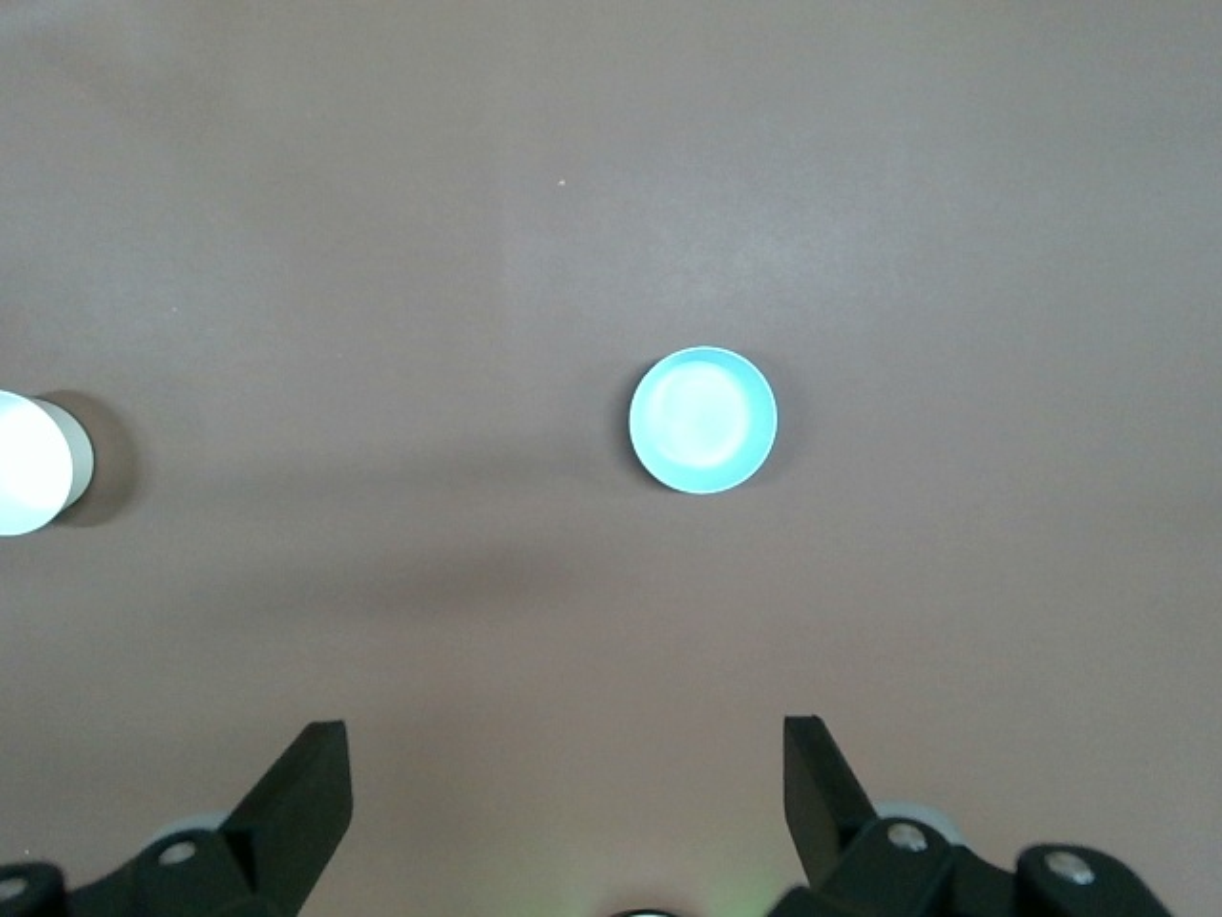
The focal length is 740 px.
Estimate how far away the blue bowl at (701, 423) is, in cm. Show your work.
True span ≈ 12.3 cm
Edges: (629, 420), (778, 420)
Span in the image = 778 − 629 = 149 px
Distance = focal length × true span / span in the image = 740 × 12.3 / 149 = 61.1 cm
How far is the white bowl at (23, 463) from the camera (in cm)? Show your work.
True span ≈ 10.5 cm
Edges: (47, 402), (47, 524)
Span in the image = 524 − 402 = 122 px
Distance = focal length × true span / span in the image = 740 × 10.5 / 122 = 63.7 cm
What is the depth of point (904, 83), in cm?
59.7
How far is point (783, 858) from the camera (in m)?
0.714
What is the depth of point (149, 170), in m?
0.607
